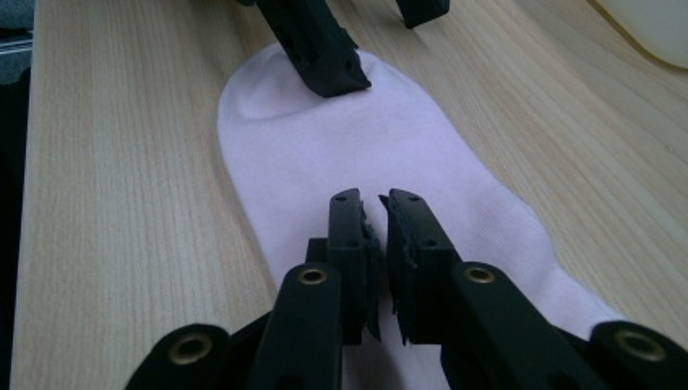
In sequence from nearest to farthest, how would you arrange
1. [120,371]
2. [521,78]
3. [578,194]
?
[120,371], [578,194], [521,78]

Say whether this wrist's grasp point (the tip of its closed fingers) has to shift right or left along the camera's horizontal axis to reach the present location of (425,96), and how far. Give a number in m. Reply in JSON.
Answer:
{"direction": "right", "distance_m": 0.023}

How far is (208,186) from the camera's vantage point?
122 mm

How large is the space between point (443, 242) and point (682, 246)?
113 millimetres

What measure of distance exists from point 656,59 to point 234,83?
199mm

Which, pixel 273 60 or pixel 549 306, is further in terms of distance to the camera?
pixel 273 60

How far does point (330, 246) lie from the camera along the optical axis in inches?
2.63

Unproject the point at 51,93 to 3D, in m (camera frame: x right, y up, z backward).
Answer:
(-0.114, 0.040, -0.137)

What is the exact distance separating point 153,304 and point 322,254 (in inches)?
2.36

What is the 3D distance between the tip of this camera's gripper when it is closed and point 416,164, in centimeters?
2.2

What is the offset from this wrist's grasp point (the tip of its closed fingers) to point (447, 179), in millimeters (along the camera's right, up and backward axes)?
(24, 11, -1)

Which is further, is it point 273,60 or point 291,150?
point 273,60

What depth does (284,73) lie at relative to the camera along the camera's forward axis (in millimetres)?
138

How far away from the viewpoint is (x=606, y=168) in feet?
0.448

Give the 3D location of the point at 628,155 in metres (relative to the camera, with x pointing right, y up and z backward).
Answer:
(0.115, 0.016, -0.141)

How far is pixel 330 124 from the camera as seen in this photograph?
115 millimetres

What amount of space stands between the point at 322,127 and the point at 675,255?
128 millimetres

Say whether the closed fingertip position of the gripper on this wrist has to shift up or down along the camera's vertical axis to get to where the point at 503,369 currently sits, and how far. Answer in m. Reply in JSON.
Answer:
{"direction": "down", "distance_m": 0.016}

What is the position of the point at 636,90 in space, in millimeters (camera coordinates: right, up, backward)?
(134, 48, -159)

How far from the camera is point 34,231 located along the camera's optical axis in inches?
4.33

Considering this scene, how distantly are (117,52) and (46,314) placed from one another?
0.108 metres

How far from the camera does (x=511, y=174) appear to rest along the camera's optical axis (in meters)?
0.132

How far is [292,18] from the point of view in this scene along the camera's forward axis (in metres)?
0.105

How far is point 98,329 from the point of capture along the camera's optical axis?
98 millimetres

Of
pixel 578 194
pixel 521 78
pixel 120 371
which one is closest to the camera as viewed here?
pixel 120 371
